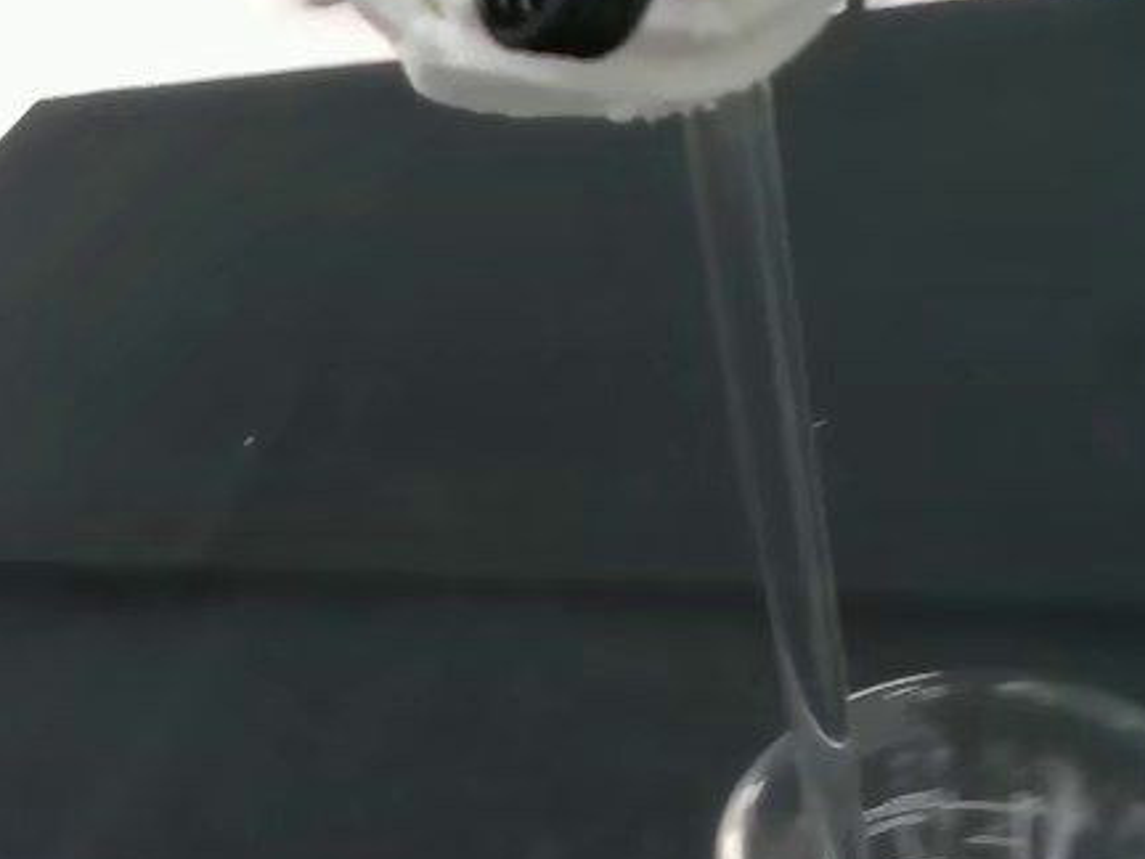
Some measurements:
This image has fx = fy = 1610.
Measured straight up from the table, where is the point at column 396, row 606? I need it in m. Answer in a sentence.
Its height is 0.000 m.
